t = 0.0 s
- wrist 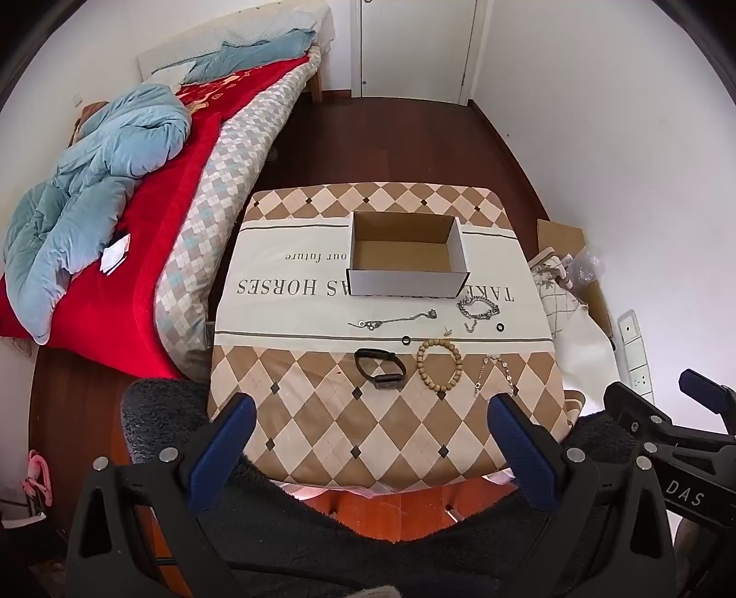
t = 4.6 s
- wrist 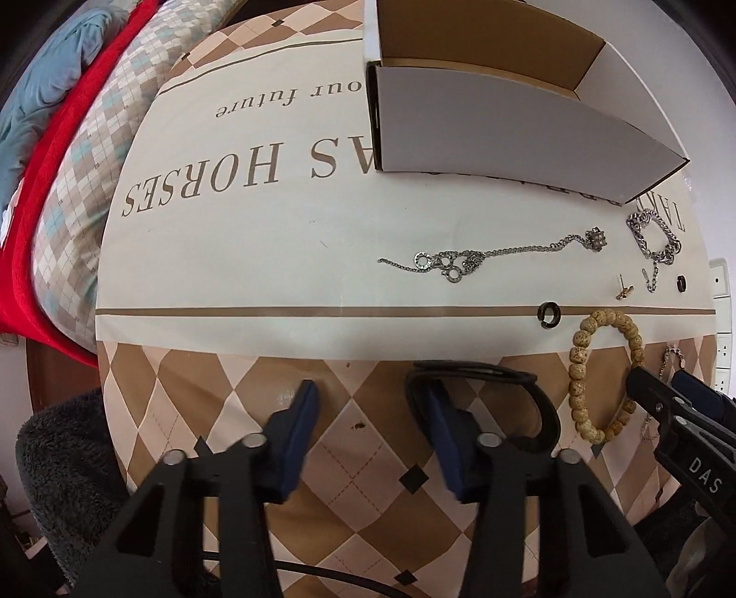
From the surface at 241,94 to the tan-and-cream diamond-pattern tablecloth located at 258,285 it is 158 millimetres.
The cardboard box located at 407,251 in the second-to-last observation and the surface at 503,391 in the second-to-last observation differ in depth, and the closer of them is the surface at 503,391 in the second-to-last observation.
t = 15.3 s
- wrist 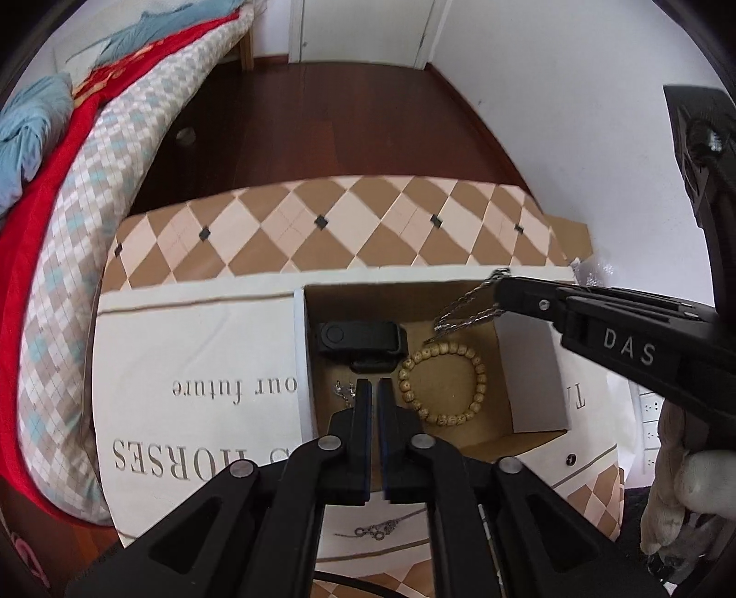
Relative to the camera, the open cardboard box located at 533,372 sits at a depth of 197 millimetres.
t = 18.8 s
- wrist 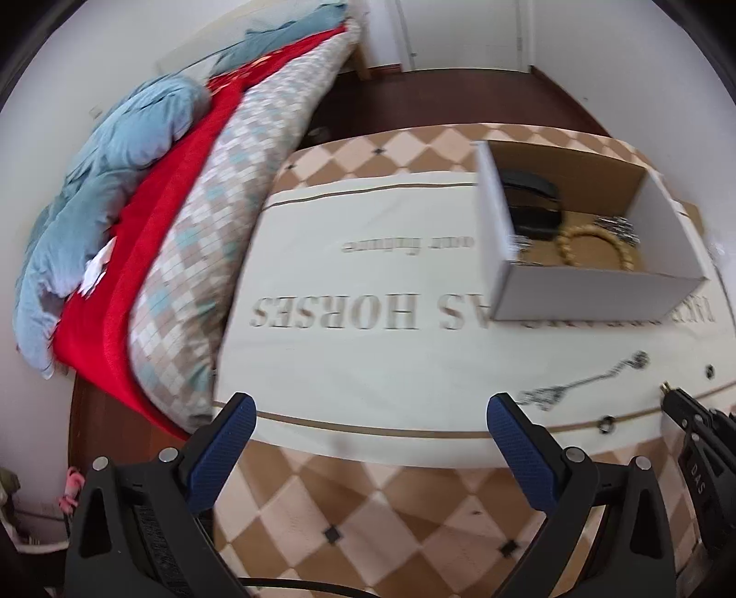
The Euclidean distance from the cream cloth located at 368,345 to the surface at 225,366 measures 131 millimetres.
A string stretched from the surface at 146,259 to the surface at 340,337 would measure 278 millimetres.
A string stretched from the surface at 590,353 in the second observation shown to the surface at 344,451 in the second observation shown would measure 143 millimetres.
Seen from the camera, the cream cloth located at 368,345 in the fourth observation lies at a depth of 203 millimetres.
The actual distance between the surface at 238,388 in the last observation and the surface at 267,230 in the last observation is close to 168 millimetres.
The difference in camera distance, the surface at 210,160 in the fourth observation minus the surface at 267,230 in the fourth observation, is 88 millimetres.
